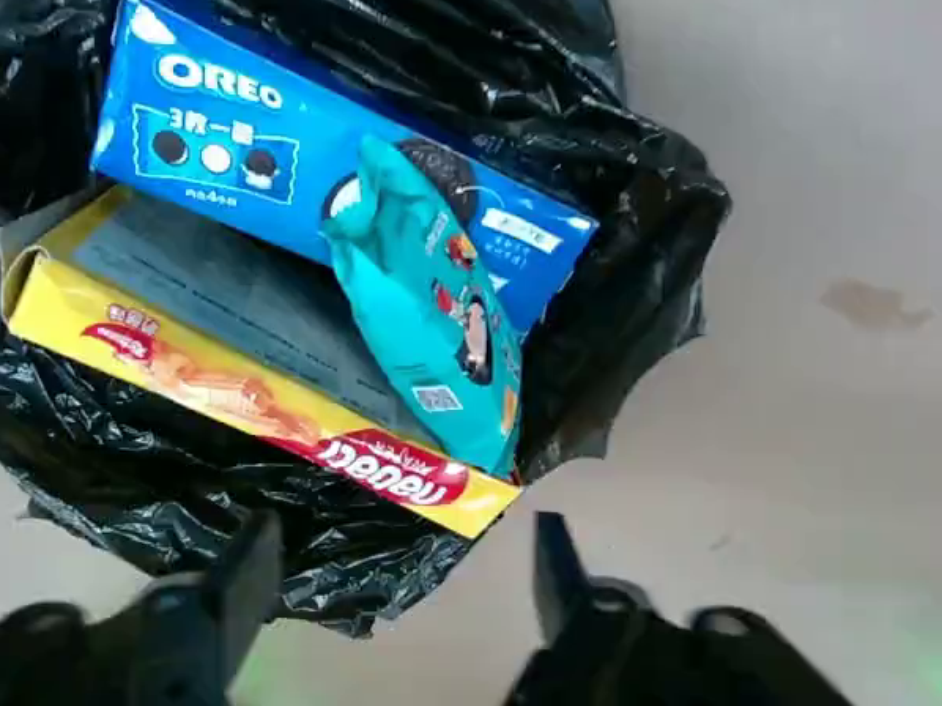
side shift to align with the blue packet at column 222, row 123 (centimetres): 6.5 to the left
Own-frame vertical fingertip shift toward the black bag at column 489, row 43: up
the black bag lateral position vs fingertips (centimetres): 2.3 to the right
camera range to the black bag (centimetres): 20.4
vertical aim offset for the blue packet at column 222, row 123, gripper frame (centimetres): 11.4 up
the blue packet at column 222, row 123 distance to camera (centimetres): 20.1
